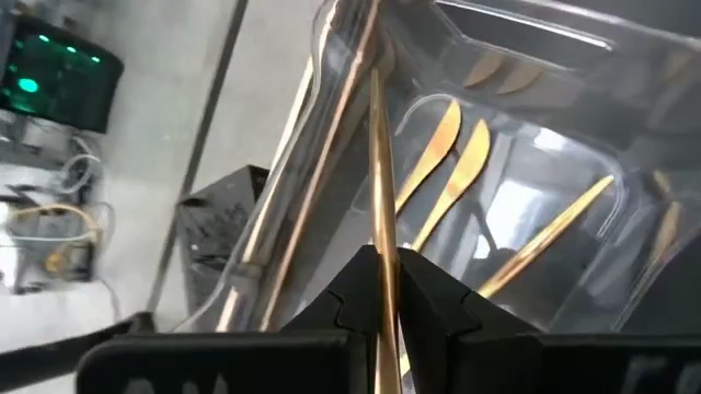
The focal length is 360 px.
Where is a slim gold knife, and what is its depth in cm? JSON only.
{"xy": [441, 142], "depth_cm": 24.0}
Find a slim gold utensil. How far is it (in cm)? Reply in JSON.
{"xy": [546, 236], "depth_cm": 20.5}
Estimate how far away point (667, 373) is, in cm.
3.6
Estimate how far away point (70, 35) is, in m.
1.96
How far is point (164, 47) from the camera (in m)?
1.92
